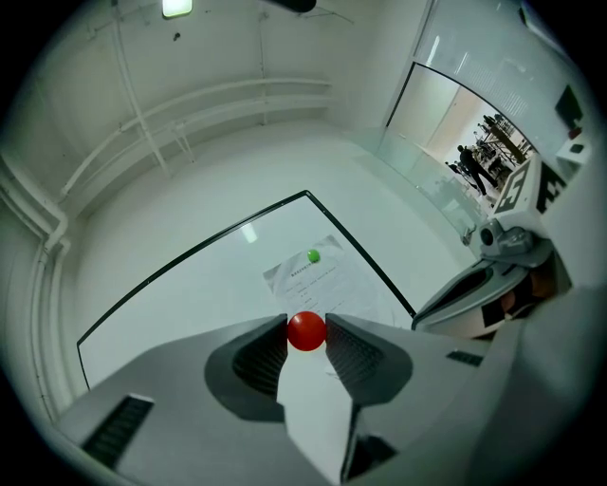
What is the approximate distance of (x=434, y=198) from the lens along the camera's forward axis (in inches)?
35.79

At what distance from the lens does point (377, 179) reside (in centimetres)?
112.1

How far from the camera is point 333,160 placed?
4.060 ft

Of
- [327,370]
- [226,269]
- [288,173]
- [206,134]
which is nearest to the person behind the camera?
[327,370]

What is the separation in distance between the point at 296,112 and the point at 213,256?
2.469 meters

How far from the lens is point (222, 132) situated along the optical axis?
4.724 feet

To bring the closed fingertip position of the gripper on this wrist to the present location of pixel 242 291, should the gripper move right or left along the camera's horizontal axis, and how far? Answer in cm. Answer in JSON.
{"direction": "left", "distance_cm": 15.0}

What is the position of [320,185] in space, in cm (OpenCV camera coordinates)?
(11.6, -43.3, 102.8)

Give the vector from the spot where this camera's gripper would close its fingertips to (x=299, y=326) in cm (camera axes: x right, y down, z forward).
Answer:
(-1.2, 1.6, 0.0)

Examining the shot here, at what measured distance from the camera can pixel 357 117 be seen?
1.547 meters

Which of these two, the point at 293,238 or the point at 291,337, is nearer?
the point at 291,337

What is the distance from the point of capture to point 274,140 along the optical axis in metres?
1.406

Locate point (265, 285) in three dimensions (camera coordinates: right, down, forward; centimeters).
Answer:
(-9.1, 9.7, 31.6)

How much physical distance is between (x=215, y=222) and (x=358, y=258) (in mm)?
831

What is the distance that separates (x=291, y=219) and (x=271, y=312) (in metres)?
0.251

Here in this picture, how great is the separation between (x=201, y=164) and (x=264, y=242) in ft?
4.584

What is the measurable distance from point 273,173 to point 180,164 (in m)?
1.094

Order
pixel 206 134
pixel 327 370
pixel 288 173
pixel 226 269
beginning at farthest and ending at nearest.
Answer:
pixel 206 134, pixel 288 173, pixel 226 269, pixel 327 370

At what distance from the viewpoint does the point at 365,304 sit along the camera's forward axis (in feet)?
1.022

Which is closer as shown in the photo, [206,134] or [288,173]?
[288,173]

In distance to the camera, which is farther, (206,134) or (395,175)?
(206,134)

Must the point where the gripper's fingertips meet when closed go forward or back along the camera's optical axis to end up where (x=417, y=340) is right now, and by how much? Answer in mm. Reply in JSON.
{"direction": "back", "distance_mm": 58}

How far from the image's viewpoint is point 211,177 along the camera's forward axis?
1.013 m

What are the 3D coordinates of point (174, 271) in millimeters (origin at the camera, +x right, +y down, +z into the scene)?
(-348, 77, 304)

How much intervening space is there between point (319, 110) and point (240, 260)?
9.021 feet

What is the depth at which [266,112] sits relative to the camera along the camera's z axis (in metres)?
1.503

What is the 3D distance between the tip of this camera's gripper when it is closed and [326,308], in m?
0.219
